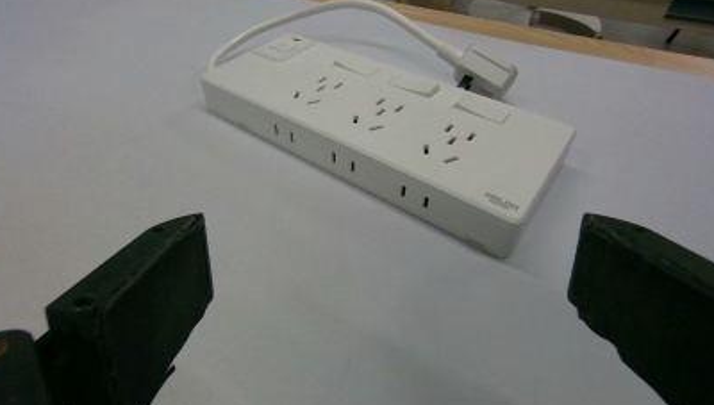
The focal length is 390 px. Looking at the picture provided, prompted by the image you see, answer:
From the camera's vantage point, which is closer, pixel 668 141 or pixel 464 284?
pixel 464 284

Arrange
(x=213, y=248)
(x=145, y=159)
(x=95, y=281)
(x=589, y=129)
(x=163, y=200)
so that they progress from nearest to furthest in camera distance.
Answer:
(x=95, y=281) < (x=213, y=248) < (x=163, y=200) < (x=145, y=159) < (x=589, y=129)

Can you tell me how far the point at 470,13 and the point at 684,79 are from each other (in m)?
1.653

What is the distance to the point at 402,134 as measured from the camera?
0.659ft

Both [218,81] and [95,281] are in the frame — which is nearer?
[95,281]

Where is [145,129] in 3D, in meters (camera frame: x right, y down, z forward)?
(-0.137, -0.047, 0.249)

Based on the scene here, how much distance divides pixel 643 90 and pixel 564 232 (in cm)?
17.3

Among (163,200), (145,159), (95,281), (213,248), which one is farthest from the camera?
(145,159)

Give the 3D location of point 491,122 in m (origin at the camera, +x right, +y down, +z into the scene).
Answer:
(0.073, -0.043, 0.209)

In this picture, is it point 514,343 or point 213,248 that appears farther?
point 213,248

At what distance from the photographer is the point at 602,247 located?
0.268 feet

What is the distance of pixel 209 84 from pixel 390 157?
0.443 ft

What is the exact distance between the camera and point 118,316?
61mm

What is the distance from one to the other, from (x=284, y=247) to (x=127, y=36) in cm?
30.4

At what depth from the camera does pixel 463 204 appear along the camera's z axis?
0.171 meters

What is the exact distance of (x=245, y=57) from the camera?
10.40 inches

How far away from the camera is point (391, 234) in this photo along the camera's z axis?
0.610 feet

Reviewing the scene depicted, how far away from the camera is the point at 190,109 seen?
0.265 meters

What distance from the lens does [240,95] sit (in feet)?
0.764

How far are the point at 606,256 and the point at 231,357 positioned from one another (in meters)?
0.126

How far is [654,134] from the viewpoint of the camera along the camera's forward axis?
243 millimetres

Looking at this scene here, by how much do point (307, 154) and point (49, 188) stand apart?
5.60 inches

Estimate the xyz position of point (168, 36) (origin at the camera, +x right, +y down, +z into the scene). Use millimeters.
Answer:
(-174, -153, 354)
